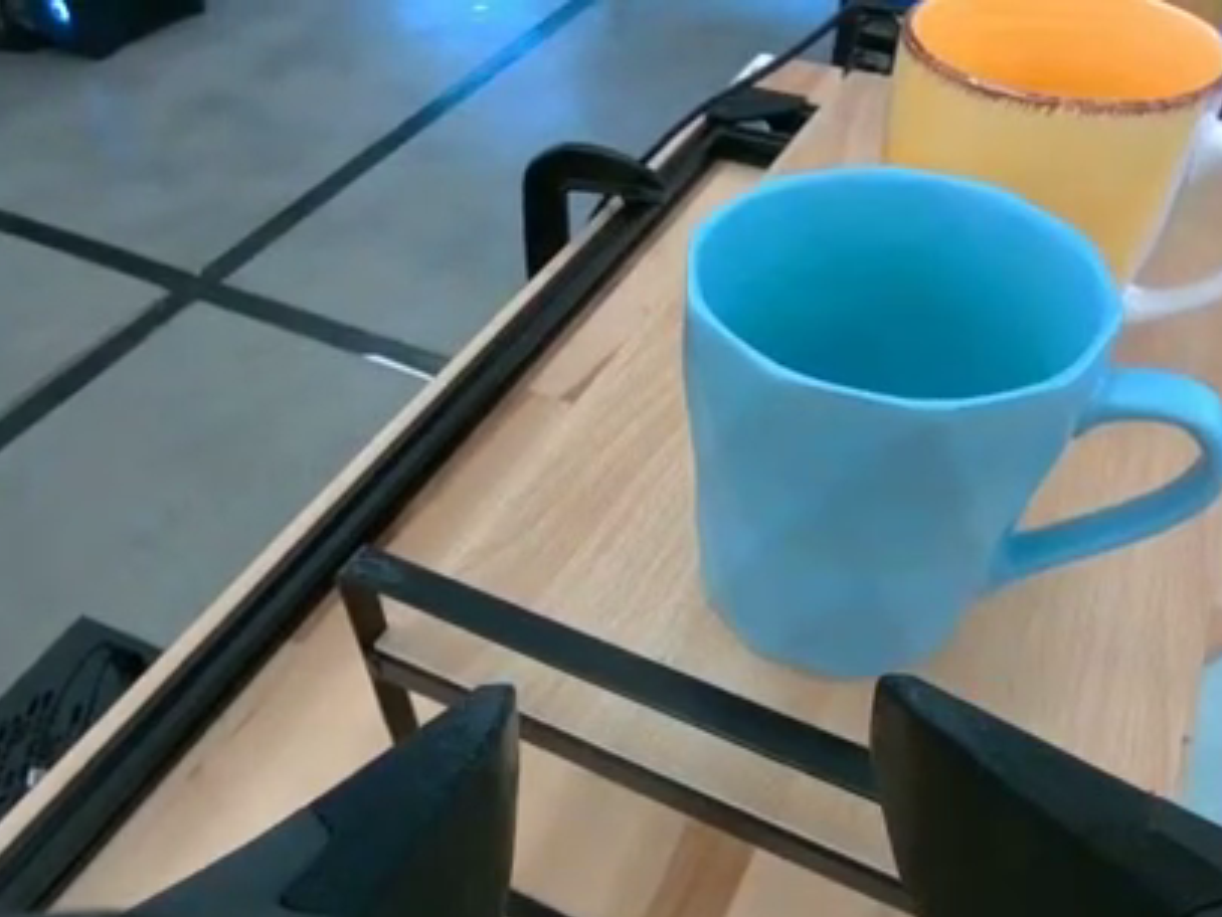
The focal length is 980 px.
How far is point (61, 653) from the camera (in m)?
0.77
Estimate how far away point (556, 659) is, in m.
0.22
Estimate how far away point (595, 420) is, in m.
0.32
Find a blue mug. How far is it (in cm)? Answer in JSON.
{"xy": [903, 306], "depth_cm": 23.4}
